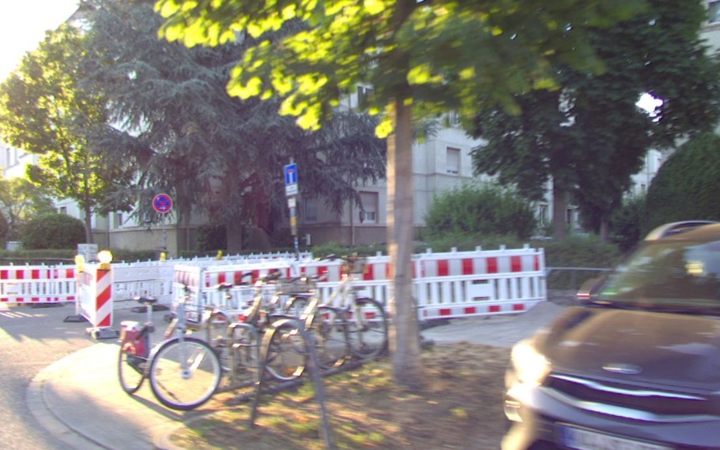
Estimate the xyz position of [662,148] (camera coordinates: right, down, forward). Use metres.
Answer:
(5.79, -1.42, 11.97)

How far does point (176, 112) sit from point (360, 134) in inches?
323

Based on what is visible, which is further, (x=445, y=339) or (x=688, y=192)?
(x=688, y=192)

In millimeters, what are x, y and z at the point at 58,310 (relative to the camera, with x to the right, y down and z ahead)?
(-7780, 2159, 16981)

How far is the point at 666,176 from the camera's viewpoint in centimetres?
1818

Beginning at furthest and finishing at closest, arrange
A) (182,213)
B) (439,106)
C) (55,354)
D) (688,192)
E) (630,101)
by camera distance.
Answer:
(182,213) > (688,192) > (630,101) > (55,354) > (439,106)

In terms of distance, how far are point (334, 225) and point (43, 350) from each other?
23.4 metres

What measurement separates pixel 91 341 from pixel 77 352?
118 cm

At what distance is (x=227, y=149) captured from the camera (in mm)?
22856

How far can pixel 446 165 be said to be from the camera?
3936 cm

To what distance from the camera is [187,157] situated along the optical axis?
87.9ft

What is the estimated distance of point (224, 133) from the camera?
21.2 m

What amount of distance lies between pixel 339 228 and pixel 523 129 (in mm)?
20225

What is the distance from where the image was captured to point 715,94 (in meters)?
11.7

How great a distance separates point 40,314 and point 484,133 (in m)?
33.7

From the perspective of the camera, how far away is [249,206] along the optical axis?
1138 inches

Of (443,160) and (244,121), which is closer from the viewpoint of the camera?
(244,121)

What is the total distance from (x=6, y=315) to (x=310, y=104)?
12394 millimetres

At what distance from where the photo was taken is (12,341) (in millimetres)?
11019

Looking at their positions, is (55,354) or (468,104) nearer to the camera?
(468,104)

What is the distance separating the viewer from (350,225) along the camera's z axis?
33399 millimetres

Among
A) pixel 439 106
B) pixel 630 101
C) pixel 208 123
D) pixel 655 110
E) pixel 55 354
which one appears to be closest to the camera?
pixel 439 106

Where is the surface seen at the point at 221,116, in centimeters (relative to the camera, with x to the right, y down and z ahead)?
(-462, -355, 2196)
